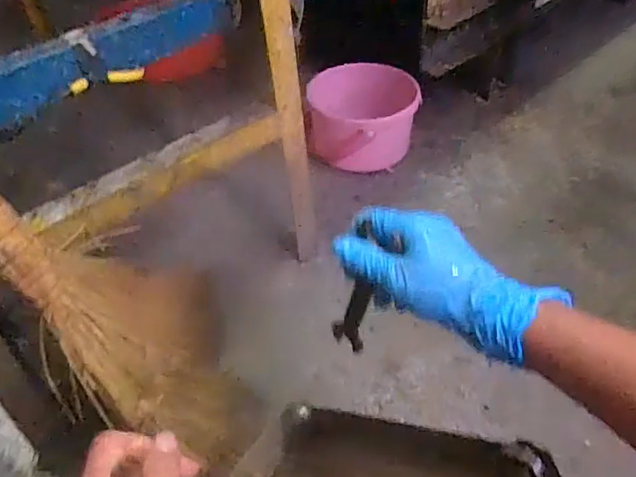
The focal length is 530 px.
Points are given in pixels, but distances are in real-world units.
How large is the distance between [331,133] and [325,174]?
80 mm

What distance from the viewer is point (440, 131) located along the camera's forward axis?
4.116 feet

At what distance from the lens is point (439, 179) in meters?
1.047

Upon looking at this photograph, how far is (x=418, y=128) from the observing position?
1.225 m

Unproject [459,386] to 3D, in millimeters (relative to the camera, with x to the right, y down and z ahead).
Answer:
(193, 202, 724)

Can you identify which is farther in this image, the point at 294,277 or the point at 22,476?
the point at 294,277

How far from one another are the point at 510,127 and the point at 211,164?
87.4 centimetres

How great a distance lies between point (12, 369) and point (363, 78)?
0.777 m

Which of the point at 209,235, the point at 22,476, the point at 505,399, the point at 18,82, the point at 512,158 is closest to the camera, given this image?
the point at 22,476

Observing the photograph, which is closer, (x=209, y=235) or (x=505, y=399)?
(x=505, y=399)

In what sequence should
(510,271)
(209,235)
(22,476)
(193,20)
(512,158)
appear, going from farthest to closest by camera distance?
1. (512,158)
2. (209,235)
3. (510,271)
4. (193,20)
5. (22,476)

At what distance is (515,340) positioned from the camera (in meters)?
0.317

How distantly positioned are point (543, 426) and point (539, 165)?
63.1 centimetres

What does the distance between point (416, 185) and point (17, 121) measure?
704mm

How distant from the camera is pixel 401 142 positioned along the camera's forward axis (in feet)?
3.422

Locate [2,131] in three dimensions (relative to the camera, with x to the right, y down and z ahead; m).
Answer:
(-0.301, -0.102, 0.505)

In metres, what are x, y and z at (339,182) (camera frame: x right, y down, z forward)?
(0.041, -0.109, 1.026)

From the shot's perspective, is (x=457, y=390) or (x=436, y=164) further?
(x=436, y=164)

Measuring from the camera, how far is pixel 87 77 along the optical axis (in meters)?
0.529

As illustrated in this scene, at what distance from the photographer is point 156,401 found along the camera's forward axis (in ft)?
1.906

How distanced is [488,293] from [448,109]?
984mm

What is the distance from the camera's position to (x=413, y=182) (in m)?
1.036

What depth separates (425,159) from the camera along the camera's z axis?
111.6 centimetres
